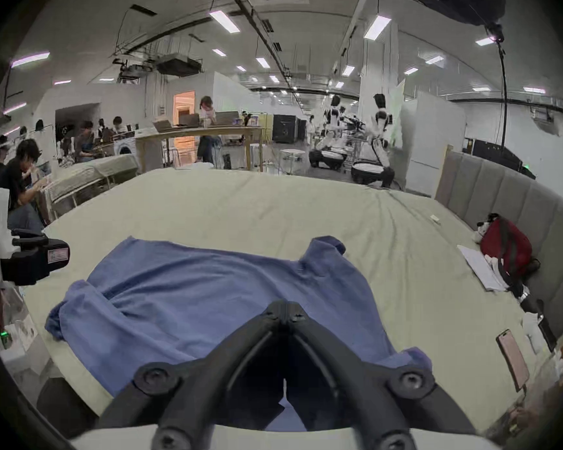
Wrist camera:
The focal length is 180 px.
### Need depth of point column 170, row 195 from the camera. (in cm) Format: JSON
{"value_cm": 69}

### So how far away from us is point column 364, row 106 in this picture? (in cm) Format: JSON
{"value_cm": 437}

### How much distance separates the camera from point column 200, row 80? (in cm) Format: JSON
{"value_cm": 499}

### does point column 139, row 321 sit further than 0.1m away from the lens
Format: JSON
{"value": true}

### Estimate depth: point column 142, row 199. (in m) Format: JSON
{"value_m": 0.65}

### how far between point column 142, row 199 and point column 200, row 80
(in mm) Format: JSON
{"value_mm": 7168}

